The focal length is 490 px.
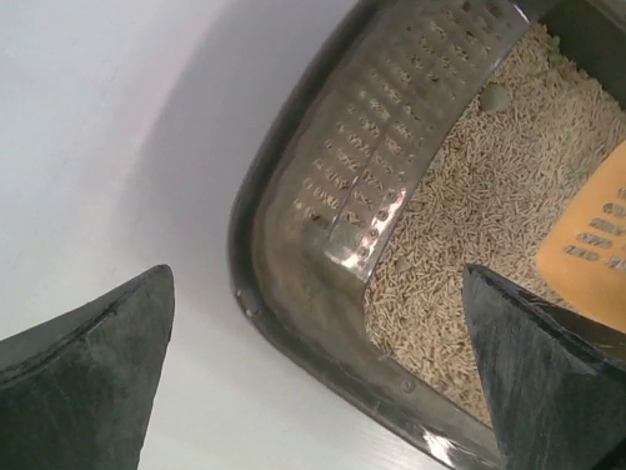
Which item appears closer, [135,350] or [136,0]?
[135,350]

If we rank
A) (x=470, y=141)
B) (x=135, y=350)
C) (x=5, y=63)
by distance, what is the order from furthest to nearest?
(x=470, y=141), (x=5, y=63), (x=135, y=350)

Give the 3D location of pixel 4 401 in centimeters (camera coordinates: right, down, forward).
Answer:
(-4.5, 2.4, 7.3)

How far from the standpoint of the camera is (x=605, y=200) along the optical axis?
20.2 cm

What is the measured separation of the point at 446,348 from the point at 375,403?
87 mm

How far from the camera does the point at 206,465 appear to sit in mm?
283

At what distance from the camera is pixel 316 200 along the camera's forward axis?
0.731ft

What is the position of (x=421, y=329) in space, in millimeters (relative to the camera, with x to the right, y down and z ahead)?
(65, 56, 292)

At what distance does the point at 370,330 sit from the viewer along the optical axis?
285mm

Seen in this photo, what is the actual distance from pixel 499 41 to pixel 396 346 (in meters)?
0.178

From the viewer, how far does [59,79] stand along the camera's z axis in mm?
258

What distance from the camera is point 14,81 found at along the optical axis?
0.830 ft

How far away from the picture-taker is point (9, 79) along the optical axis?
0.828 feet

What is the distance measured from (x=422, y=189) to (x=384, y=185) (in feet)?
0.222

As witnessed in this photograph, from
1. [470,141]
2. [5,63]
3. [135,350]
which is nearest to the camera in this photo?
[135,350]

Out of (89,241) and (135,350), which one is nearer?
(135,350)

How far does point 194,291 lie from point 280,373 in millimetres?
71

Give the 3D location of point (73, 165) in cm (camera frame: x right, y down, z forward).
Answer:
(-12.9, -3.7, 26.1)

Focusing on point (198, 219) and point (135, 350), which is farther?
point (198, 219)

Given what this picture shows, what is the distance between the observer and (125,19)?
264 millimetres

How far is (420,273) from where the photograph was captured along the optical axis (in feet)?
0.949

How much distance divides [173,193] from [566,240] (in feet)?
0.665

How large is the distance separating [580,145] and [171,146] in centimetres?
26.2
